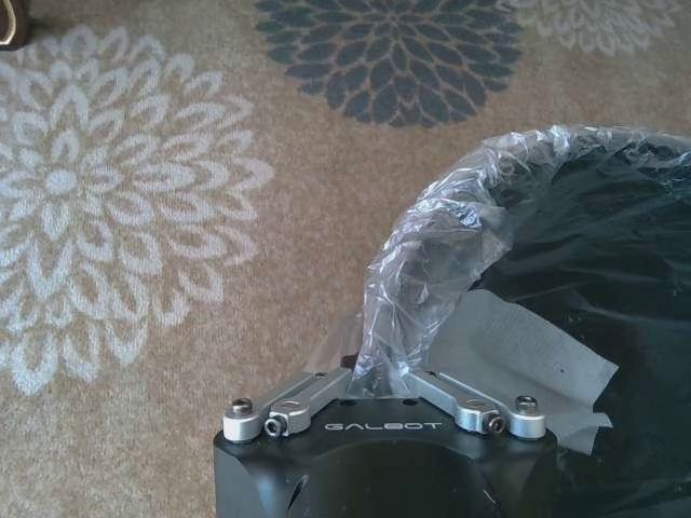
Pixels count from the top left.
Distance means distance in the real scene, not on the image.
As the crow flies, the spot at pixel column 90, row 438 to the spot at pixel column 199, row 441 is ten centimetres.
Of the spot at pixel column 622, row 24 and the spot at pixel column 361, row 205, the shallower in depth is the spot at pixel column 361, row 205.
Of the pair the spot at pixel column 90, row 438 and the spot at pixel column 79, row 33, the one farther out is the spot at pixel column 79, row 33.
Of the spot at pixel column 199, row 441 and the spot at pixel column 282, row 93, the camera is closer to the spot at pixel column 199, row 441.
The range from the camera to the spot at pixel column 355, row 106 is fifty-four centimetres.
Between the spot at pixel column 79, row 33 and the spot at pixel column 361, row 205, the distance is forty-two centimetres.
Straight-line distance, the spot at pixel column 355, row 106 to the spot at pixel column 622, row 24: forty-five centimetres.
